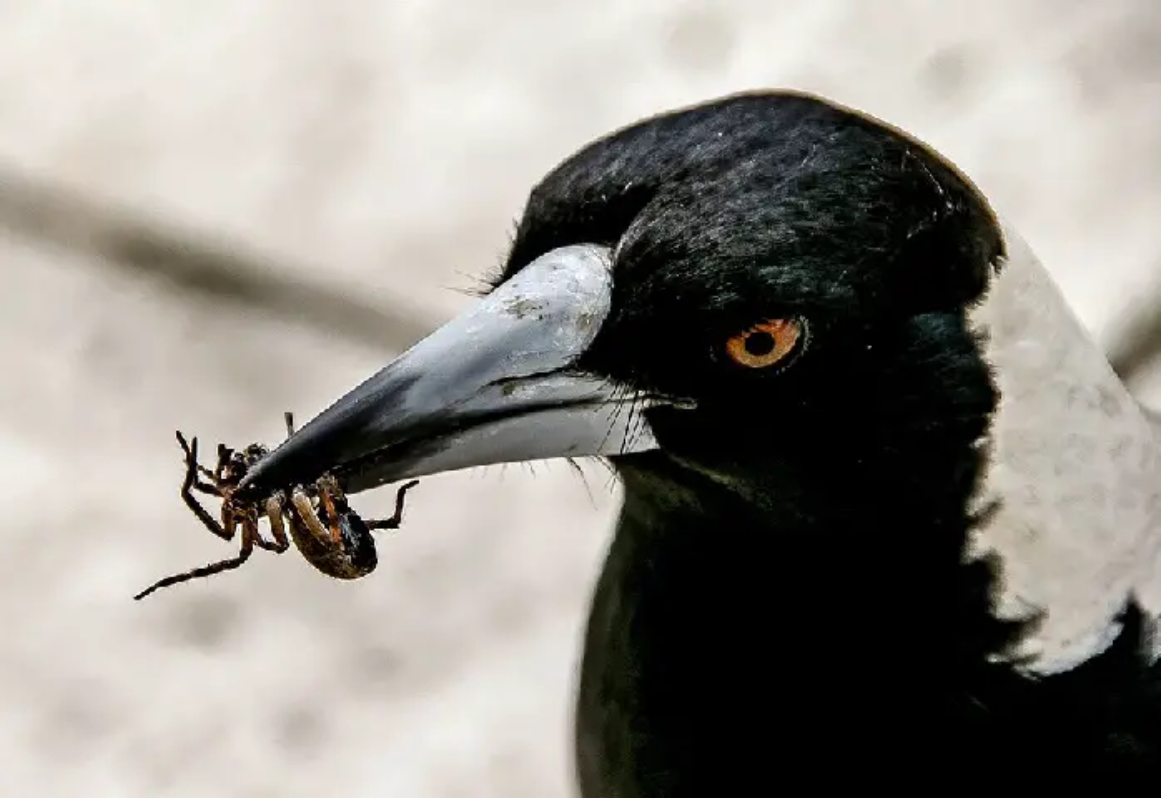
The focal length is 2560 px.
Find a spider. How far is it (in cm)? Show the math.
Position in the image: (280, 512)
Edge pixels: (183, 496), (396, 526)
Apparent size = √((396 - 183)² + (526 - 496)²) = 215 px
Actual size ≈ 2.7 cm
Depth = focal length · actual size / apparent size = 2560 · 2.7 / 215 = 32.1 cm
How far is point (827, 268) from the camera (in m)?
0.276
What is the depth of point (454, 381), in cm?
28.3
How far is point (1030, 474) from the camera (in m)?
0.297
